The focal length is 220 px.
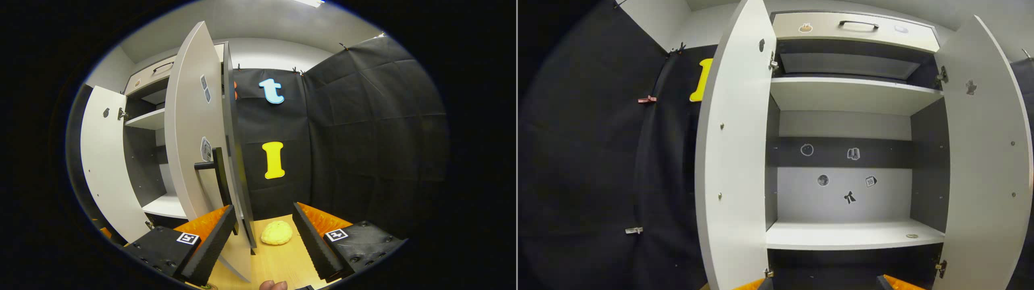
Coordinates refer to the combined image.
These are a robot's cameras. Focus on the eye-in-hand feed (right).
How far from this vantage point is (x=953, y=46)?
346 millimetres

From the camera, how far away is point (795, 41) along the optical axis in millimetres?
556

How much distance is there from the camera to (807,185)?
695 mm

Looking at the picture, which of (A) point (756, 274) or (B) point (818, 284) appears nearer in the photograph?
(A) point (756, 274)

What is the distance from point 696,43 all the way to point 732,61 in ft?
3.855

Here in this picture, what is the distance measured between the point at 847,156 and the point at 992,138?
0.481 m

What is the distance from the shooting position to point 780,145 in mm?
738

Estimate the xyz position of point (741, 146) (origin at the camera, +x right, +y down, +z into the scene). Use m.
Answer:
(-0.057, 0.001, 0.345)

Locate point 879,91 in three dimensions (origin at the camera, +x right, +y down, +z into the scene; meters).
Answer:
(0.279, -0.182, 0.530)

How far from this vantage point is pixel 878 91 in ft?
1.718

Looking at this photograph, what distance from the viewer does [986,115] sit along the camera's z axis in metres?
0.260

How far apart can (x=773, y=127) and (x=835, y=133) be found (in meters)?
0.225

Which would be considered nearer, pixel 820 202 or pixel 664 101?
pixel 820 202

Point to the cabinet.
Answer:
(856, 93)

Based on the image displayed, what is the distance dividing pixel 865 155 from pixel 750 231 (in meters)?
0.504

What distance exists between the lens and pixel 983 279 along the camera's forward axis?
0.542ft

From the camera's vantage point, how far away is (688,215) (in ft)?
3.042

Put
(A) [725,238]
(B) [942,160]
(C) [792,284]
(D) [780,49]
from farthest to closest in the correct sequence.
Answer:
(D) [780,49] > (C) [792,284] > (B) [942,160] > (A) [725,238]
